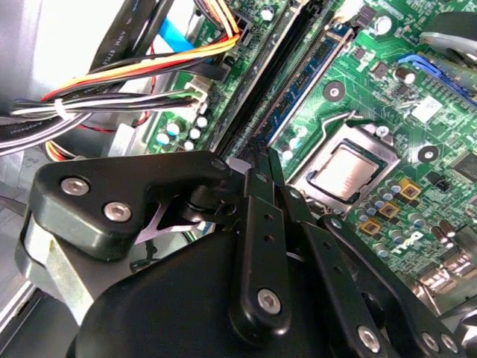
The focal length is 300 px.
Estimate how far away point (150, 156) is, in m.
0.099
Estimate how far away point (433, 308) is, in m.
0.227
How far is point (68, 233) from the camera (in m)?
0.068
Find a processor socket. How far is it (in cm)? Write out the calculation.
Position in the image: (340, 173)
Edge pixels: (313, 199), (375, 137)
Span in the image = sqrt((375 - 313)^2 + (199 - 137)^2) = 88 px
Real span: about 5.6 cm
Distance = focal length * real span / span in the image = 300 * 5.6 / 88 = 19.1 cm
